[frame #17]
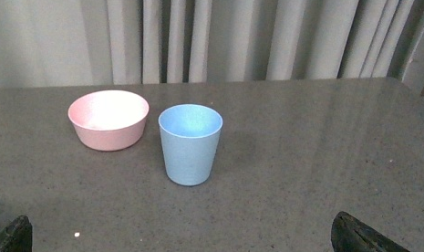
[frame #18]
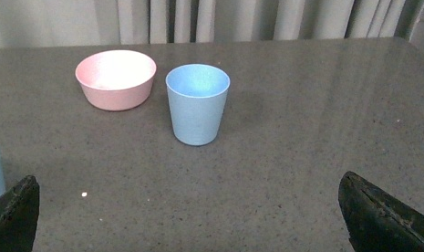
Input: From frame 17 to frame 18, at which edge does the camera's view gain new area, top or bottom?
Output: bottom
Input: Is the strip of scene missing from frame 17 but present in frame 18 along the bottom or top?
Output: bottom
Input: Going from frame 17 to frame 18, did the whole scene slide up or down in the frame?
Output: up
